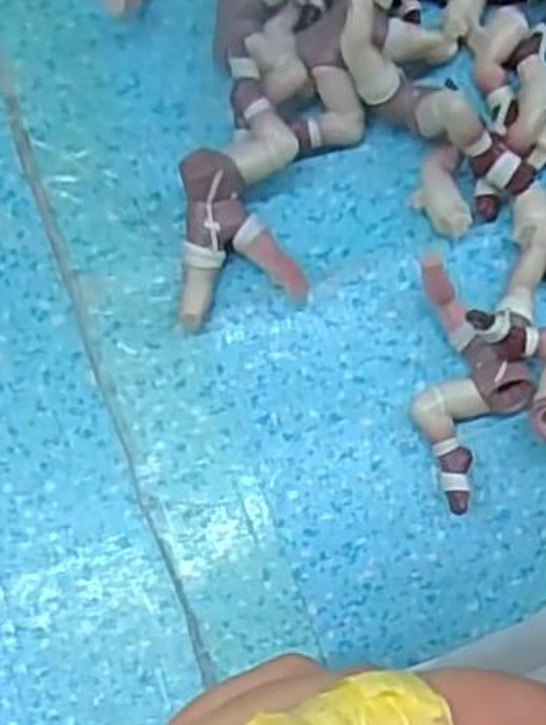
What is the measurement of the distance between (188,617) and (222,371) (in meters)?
0.055

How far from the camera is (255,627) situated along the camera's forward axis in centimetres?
19.4

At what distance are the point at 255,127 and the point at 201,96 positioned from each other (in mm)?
24

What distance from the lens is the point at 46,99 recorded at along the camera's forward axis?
0.222m

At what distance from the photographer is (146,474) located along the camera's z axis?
0.202 m

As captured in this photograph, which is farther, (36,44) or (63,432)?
(36,44)

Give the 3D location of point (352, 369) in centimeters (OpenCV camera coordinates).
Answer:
(1.8, 0.2, 20.7)

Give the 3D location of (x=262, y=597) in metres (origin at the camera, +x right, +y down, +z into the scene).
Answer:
(-0.002, 0.051, 0.196)

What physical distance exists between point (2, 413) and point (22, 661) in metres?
0.054

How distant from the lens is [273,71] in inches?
8.19

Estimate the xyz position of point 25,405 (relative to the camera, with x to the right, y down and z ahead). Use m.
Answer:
(-0.054, 0.010, 0.207)

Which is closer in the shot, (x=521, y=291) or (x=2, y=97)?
(x=521, y=291)

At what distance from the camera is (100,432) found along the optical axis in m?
0.204

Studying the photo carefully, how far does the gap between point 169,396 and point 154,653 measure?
0.185 feet

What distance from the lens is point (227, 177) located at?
202 mm

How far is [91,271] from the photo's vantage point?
0.213 metres

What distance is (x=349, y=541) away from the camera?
19.9 centimetres

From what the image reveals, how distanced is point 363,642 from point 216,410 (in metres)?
0.061

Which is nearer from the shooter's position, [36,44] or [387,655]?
[387,655]

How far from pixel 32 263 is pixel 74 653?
0.286ft

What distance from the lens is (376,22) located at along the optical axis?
8.03 inches
